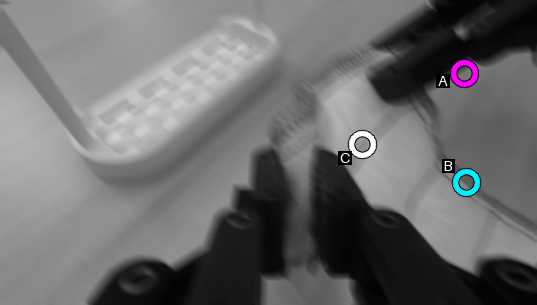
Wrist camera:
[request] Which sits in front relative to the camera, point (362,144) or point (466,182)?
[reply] Between point (362,144) and point (466,182), the one that comes first in depth is point (362,144).
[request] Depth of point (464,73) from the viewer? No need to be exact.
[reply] The image puts point (464,73) at a depth of 0.26 metres.
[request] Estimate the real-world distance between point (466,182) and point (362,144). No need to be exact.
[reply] The 3D distance between point (466,182) and point (362,144) comes to 0.10 metres.
